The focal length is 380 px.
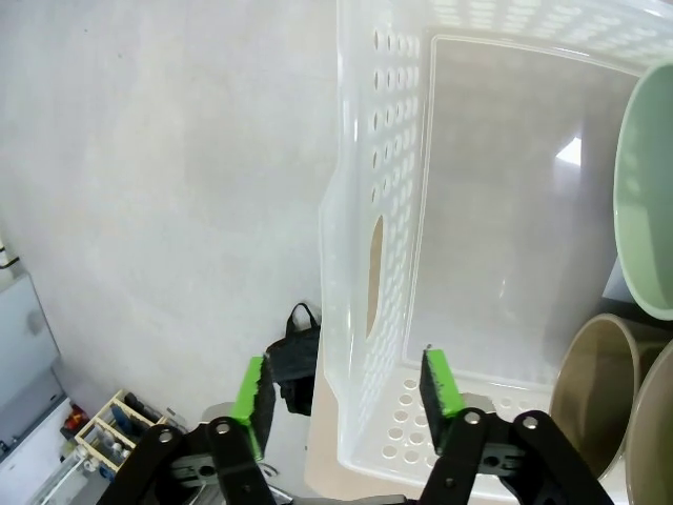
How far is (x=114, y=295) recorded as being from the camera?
75.60 inches

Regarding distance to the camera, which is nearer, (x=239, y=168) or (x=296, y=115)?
(x=296, y=115)

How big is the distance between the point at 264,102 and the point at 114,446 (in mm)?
2768

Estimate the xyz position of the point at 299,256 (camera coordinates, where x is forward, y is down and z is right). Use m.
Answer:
(1.359, -0.005, -0.131)

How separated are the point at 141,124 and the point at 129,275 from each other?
81.8 centimetres

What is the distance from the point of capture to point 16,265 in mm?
2401

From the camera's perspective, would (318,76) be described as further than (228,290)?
No

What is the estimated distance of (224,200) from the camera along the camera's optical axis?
1347 mm

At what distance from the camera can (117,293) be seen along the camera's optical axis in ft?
6.21

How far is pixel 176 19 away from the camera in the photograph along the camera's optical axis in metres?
1.06

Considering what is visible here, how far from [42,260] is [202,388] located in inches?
59.66

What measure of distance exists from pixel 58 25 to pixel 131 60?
0.64 meters

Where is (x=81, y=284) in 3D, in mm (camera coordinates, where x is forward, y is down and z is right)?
(2027, 169, -1600)

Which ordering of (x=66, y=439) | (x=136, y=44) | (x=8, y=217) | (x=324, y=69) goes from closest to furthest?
(x=324, y=69)
(x=136, y=44)
(x=8, y=217)
(x=66, y=439)

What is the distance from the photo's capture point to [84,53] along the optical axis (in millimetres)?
1238

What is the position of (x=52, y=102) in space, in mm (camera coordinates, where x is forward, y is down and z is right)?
(1439, -789, -1445)

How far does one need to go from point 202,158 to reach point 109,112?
21.45 inches

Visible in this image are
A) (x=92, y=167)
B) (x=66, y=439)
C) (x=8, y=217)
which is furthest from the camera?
(x=66, y=439)

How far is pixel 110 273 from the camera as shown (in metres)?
1.83

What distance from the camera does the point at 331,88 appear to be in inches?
40.48

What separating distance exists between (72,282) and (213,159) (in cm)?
160.3

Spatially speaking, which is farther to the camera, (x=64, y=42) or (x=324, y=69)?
(x=64, y=42)

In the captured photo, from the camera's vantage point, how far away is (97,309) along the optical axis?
2.08 m
